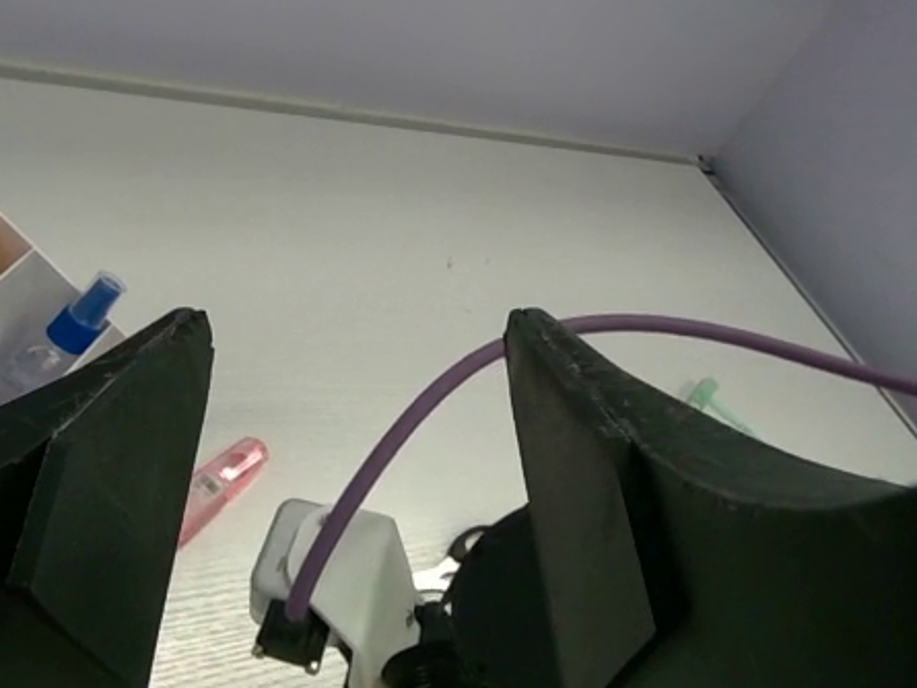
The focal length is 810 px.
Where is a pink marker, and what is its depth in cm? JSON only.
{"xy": [223, 478], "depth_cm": 46.3}
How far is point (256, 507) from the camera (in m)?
0.471
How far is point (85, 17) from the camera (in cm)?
69.2
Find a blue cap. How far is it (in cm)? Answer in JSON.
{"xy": [81, 320], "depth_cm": 39.5}
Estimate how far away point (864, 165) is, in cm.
89.8
